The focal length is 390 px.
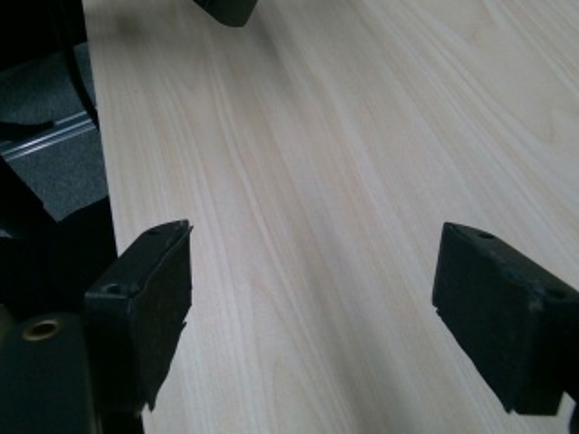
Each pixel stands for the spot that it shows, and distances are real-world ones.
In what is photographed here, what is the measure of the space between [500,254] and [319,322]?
115 millimetres

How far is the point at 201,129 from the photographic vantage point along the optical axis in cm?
24.5

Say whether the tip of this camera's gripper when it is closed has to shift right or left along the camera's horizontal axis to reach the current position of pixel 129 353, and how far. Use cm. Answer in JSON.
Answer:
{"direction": "left", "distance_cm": 3.2}

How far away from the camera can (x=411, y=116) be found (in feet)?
0.735

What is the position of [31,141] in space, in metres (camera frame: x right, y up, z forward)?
(-0.757, 0.220, 1.117)

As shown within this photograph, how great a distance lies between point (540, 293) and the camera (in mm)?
69

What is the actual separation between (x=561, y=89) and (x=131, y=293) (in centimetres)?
24.3

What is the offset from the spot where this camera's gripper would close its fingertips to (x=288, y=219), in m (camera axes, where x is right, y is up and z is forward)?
(-0.005, 0.005, 0.097)

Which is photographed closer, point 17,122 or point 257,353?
point 257,353

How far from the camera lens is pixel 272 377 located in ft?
0.587

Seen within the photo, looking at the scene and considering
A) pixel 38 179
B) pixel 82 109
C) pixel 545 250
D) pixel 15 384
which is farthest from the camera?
pixel 82 109

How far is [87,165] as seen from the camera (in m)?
1.072

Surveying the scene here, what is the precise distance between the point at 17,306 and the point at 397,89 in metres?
0.323

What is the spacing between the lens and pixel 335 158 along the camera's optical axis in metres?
0.221

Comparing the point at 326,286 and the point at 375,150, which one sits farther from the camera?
the point at 375,150

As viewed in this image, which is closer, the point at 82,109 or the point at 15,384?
the point at 15,384

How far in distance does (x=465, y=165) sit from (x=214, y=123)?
147 mm

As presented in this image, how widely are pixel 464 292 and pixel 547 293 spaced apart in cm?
2.3

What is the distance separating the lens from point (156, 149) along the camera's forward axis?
0.801 ft

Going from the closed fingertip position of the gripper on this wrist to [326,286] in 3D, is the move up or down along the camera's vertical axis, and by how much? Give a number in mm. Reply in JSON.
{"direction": "down", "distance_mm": 27}

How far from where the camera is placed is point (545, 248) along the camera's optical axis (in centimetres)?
18.3

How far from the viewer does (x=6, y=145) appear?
1.138 m

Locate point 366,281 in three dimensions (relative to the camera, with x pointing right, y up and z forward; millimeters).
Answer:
(37, -31, 190)

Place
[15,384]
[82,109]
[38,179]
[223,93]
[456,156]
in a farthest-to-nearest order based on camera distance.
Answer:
[82,109], [38,179], [223,93], [456,156], [15,384]

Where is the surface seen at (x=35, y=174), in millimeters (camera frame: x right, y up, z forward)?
(-724, 121, 1086)

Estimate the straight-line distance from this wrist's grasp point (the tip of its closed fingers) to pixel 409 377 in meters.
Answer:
0.097

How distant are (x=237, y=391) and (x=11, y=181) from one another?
392mm
